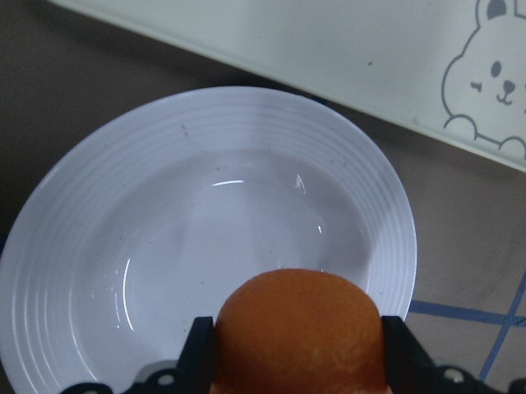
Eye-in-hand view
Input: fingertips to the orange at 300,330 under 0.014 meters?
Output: No
